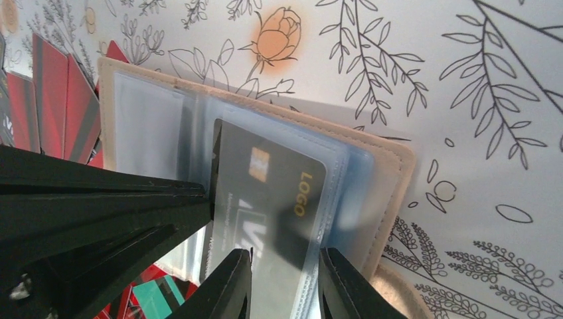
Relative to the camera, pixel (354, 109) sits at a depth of 9.0 cm.
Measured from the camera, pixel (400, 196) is 8.8 cm away.
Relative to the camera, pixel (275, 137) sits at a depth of 9.9 cm.
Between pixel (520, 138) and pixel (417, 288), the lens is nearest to pixel (520, 138).
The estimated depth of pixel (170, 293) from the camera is 17.1 cm.
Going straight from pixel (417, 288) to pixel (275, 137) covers 6.8 cm.
